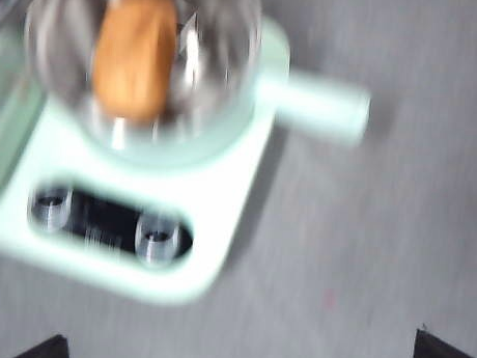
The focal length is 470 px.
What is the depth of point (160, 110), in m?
0.33
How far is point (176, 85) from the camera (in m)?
0.33
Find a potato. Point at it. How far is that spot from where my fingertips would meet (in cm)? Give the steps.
Where the fingertips would meet: pixel (244, 349), depth: about 12.3 cm
Potato: pixel (134, 54), depth: about 30.9 cm
Ahead = object depth - fingertip depth = 30.9 - 12.3 = 18.6 cm
Right of the fingertips: about -7.1 cm
Down from the fingertips: about -15.0 cm
Distance = sqrt(ahead^2 + right^2 + down^2) = sqrt(18.6^2 + (-7.1)^2 + (-15.0)^2) = 24.9 cm
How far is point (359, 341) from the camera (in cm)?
40.9
